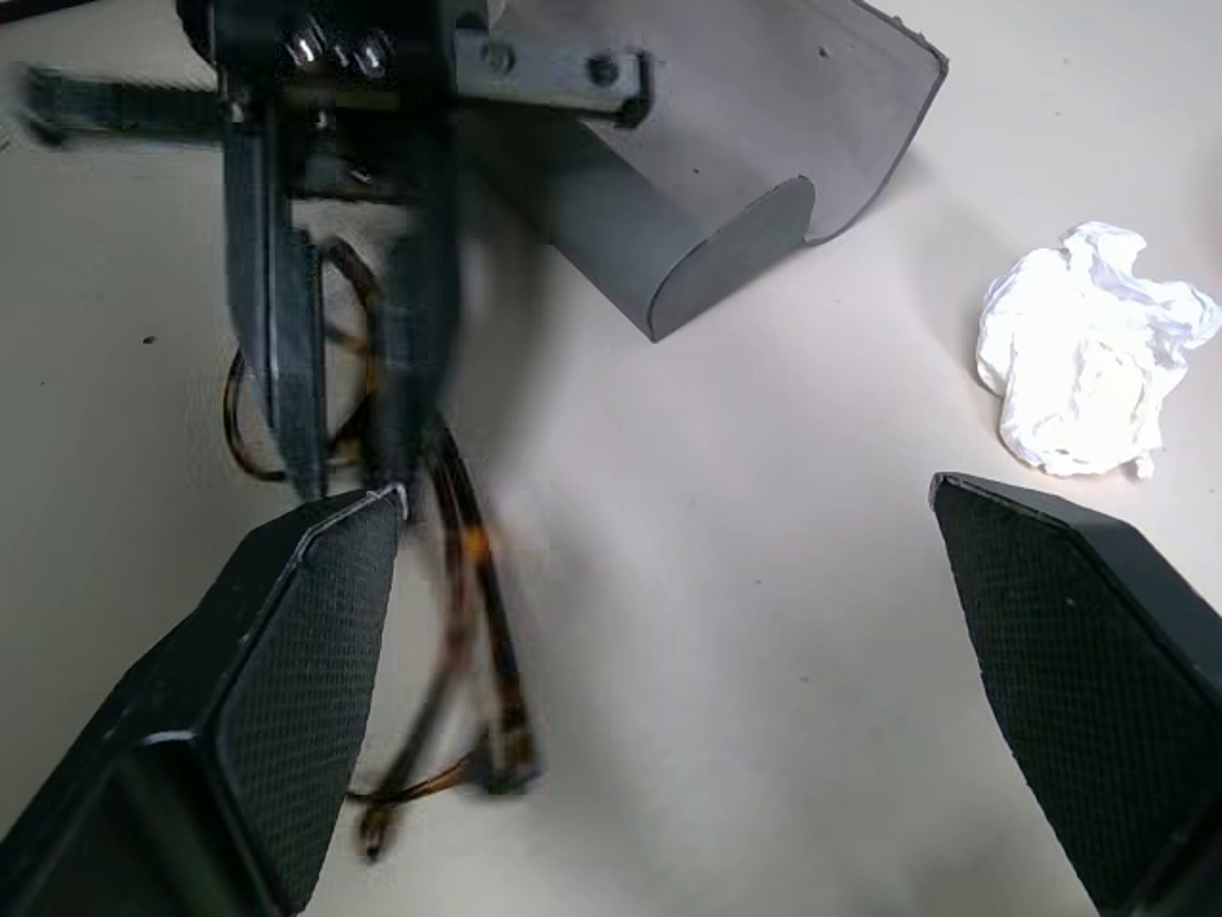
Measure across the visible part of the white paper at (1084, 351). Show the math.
True size: about 6.3 cm
Edges: (1031, 465), (1139, 235)
Size in the image = sqrt((1139 - 1031)^2 + (465 - 235)^2) = 254 px
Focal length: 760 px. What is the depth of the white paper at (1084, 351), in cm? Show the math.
Depth = focal length * true size / size in the image = 760 * 6.3 / 254 = 18.9 cm
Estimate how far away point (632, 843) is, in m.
0.14
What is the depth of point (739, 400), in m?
0.20
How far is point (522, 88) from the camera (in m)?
0.14
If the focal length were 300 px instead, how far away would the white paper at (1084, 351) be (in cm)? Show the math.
Depth = focal length * true size / size in the image = 300 * 6.3 / 254 = 7.4 cm
